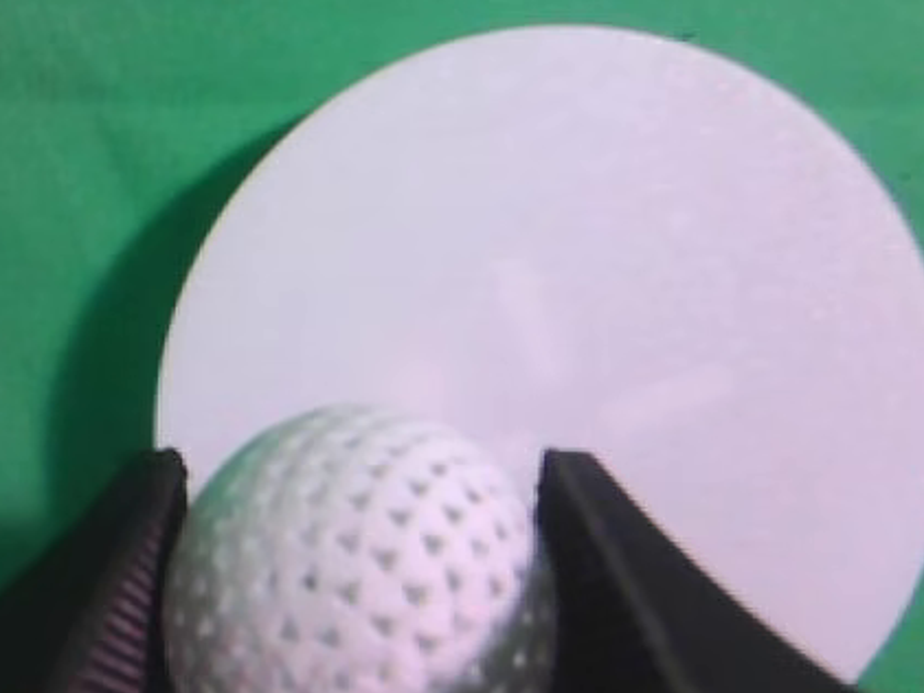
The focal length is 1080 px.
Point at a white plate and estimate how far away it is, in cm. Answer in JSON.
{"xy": [635, 290], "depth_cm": 16.5}
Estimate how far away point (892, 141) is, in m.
0.168
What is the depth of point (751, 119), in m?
0.163
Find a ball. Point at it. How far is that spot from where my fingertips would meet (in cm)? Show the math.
Where the fingertips would meet: at (369, 537), depth ≈ 12.0 cm
Ball: at (363, 604), depth ≈ 9.0 cm
Ahead = object depth − fingertip depth = 9.0 − 12.0 = -3.0 cm
Right of the fingertips ≈ -0.1 cm
Down from the fingertips ≈ -0.2 cm
Total distance = √(ahead² + right² + down²) = √((-3.0)² + (-0.1)² + (-0.2)²) = 3.0 cm
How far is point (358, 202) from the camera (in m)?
0.162
